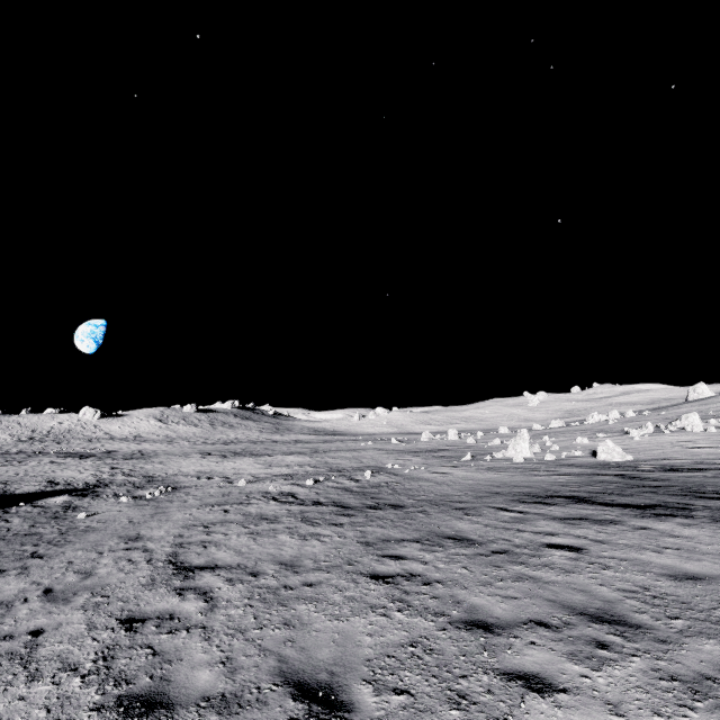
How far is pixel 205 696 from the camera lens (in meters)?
3.93

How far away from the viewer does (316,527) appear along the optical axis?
34.4 feet

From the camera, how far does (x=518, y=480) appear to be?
1662 centimetres

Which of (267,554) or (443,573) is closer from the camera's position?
(443,573)

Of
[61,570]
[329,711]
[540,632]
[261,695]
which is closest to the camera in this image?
[329,711]

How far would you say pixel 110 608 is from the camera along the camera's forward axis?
20.0 ft

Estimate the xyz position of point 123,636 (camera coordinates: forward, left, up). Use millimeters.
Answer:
(5219, 3433, -4004)

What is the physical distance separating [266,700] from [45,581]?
677 centimetres

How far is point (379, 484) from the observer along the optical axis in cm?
1731

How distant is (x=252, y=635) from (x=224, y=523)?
7.10 meters

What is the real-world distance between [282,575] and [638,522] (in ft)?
30.2

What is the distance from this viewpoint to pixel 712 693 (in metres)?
3.66

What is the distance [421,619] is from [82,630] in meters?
5.10

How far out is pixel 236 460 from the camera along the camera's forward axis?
102 ft

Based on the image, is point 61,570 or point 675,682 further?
point 61,570

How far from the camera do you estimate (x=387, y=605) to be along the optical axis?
5727 mm

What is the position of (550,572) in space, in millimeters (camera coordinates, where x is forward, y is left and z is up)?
(6711, -3555, -3953)

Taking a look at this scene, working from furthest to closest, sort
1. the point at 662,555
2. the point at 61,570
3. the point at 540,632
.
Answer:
the point at 61,570 → the point at 662,555 → the point at 540,632

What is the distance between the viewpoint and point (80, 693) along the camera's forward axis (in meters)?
4.08

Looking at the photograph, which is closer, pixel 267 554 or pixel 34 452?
pixel 267 554

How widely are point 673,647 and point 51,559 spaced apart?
12.4m

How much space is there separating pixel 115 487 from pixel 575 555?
23.3m

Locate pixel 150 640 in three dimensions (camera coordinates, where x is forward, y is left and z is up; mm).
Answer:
(5070, 2955, -3953)
